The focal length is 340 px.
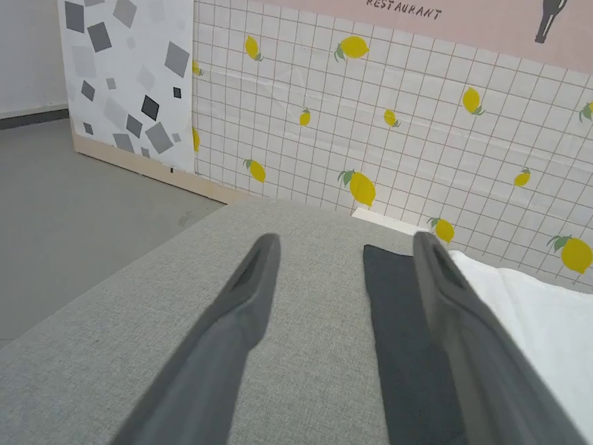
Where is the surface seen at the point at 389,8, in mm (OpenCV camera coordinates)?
(217, -506, 774)

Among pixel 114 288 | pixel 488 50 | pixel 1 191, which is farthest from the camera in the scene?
pixel 1 191

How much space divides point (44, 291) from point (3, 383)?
726 millimetres

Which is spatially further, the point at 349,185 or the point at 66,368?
the point at 349,185

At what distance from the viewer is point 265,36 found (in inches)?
36.30

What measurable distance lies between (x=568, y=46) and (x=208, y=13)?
90.2 centimetres

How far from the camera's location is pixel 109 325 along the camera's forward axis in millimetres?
280

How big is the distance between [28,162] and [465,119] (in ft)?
5.012

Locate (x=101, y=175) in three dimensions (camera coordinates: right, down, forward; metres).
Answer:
(-0.714, -0.173, 1.320)

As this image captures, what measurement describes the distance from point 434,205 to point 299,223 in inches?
23.45

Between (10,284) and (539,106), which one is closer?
(539,106)

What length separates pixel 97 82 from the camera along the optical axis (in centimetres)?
123.2

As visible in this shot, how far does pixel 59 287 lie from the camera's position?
0.848 metres

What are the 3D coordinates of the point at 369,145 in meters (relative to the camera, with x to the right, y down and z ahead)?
(0.202, -0.215, 0.928)

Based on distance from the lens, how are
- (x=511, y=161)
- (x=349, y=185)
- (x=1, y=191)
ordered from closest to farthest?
(x=511, y=161) → (x=349, y=185) → (x=1, y=191)

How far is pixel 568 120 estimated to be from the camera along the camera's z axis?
712 millimetres

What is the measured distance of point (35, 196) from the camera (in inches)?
46.48

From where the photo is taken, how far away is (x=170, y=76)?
1.095 metres

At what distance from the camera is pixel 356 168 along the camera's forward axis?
973 millimetres

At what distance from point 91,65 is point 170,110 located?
1.111ft

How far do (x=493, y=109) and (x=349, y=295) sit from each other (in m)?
0.692

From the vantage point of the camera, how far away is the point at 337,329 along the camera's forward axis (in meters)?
0.295

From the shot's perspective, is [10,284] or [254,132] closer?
[10,284]
